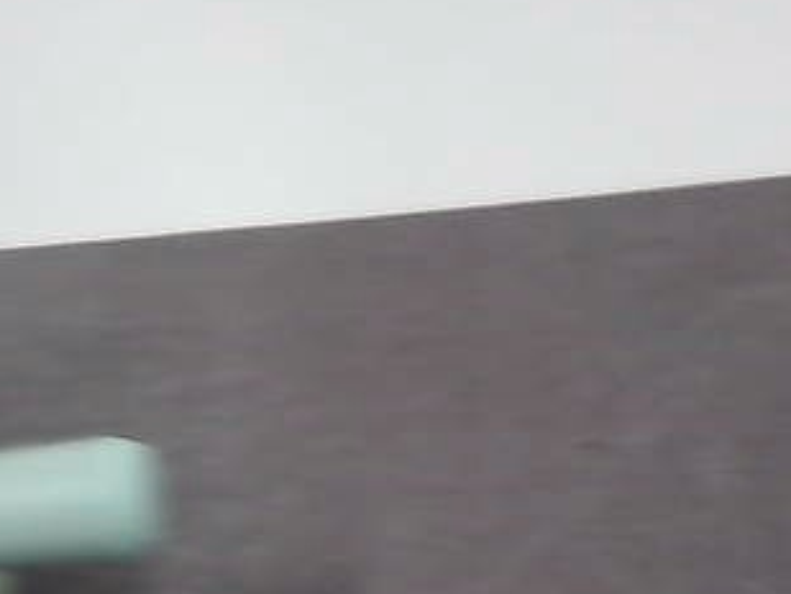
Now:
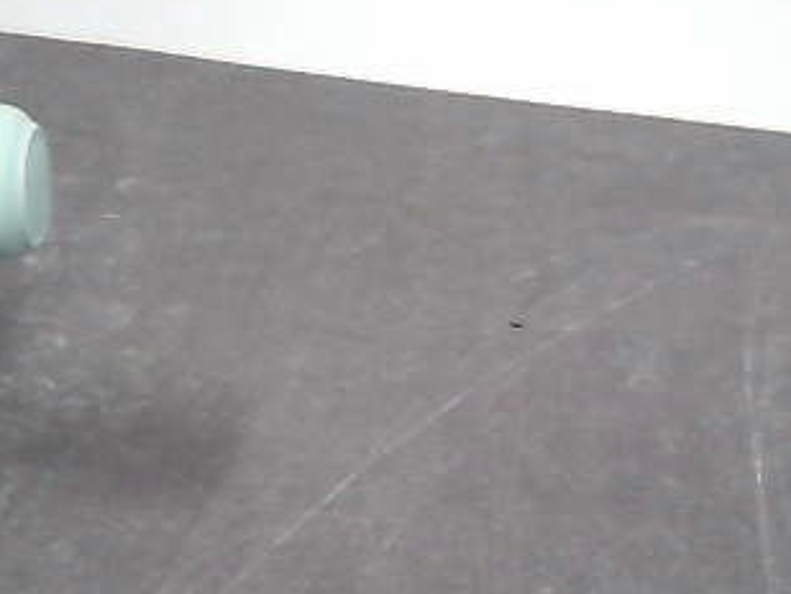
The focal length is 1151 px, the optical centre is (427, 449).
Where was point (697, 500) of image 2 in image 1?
out of view
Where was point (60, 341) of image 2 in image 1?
[187, 553]
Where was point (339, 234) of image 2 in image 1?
[416, 385]
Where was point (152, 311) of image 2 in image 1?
[263, 503]
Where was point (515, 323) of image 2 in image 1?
[589, 445]
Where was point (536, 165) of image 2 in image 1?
[589, 267]
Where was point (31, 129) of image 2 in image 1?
[133, 451]
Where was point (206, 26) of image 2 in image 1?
[269, 197]
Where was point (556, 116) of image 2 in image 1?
[603, 207]
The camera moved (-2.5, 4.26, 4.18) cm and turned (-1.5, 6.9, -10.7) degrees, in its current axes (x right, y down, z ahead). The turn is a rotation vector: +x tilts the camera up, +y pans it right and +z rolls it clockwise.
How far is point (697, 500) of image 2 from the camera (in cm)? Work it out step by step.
In image 1: out of view, so can't triangulate
Depth ≈ 37.3 cm
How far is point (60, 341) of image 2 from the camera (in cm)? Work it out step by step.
In image 1: (187, 553)
Lens distortion: small
Without the rotation = (187, 553) rotated by (1.5, -6.9, 10.7) degrees = (26, 465)
Parallax in y = 465 - 341 = 124 px
Pixels from centre = 465 - 449 = 16 px
Depth = (focal length * move down - pixels from centre * move ahead) / parallax = (1151 * 4.26 - 16 * 4.18) / 124 = (4903.26 - 66.88) / 124 = 4836.38 / 124 = 39.0 cm
